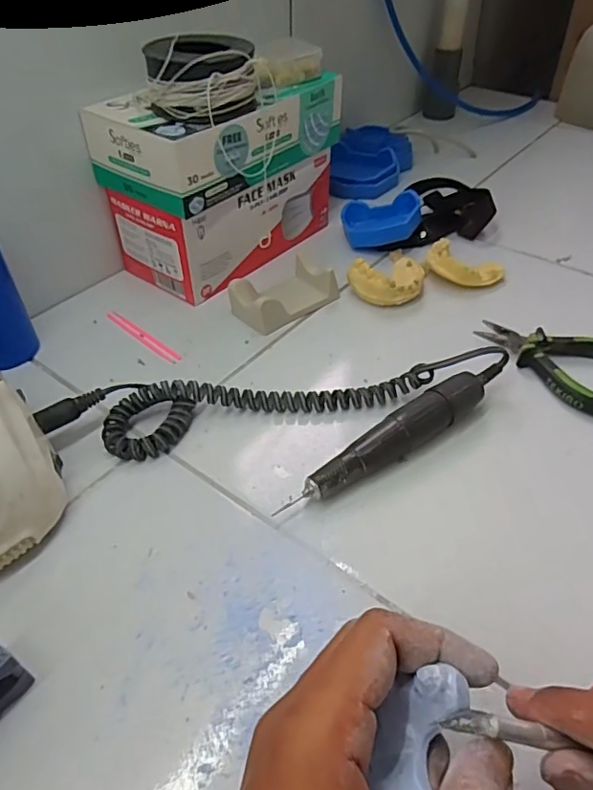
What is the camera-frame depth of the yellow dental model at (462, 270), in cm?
51.6
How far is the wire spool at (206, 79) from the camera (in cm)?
41.9
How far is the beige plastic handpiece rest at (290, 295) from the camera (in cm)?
48.2
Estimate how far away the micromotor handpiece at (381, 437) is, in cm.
35.6
